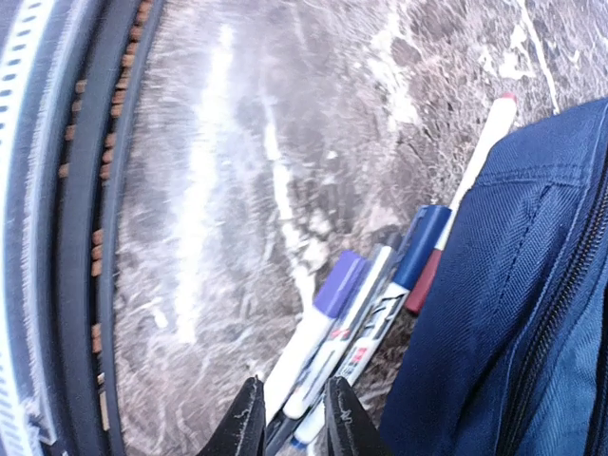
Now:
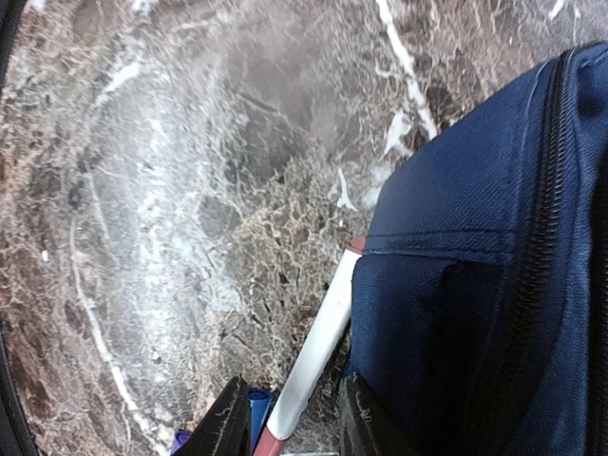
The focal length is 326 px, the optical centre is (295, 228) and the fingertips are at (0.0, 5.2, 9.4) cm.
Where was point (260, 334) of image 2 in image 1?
[430, 147]
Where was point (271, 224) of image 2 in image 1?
[442, 67]
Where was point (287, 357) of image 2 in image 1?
[448, 173]
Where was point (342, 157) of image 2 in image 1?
[486, 40]
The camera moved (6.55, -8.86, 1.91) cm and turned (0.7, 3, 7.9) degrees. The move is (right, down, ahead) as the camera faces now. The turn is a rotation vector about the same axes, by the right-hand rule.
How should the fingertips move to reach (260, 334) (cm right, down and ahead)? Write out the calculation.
In image 1: (430, 147)
Lens distortion: large, but it has little effect on this depth
With the camera's turn undone = (430, 147) rotated by (-0.7, -3, -7.9) degrees = (398, 136)
Parallax in y = 136 - 334 = -198 px
Pixels from centre = 136 - 228 = -92 px
Depth = (focal length * move down - pixels from centre * move ahead) / parallax = (326 * (-8.86) - (-92) * 1.91) / (-198) = (-2888.36 - (-175.72)) / (-198) = -2712.64 / (-198) = 13.7 cm
Right of the camera = (x - centre x) * depth / focal length = (260 - 295) * 13.7 / 326 = -1.5 cm
Down from the camera = (y - centre y) * depth / focal length = (334 - 228) * 13.7 / 326 = 4.5 cm
From the fingertips = (right, down, depth) - fingertips = (-1.5, 4.5, 13.7) - (0.0, 5.2, 9.4) = (-1.5, -0.7, 4.3) cm
If I closed now, would that point be between the fingertips? no
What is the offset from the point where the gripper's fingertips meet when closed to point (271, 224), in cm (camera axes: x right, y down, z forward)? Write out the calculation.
In image 1: (442, 67)
Lens distortion: too large to triangulate
Depth ≈ 12.7 cm
Right of the camera = (x - centre x) * depth / focal length = (271 - 295) * 12.7 / 326 = -0.9 cm
Down from the camera = (y - centre y) * depth / focal length = (224 - 228) * 12.7 / 326 = -0.2 cm
From the fingertips = (right, down, depth) - fingertips = (-0.9, -0.2, 12.7) - (0.0, 5.2, 9.4) = (-0.9, -5.4, 3.3) cm
If I closed now, would that point be between the fingertips? no
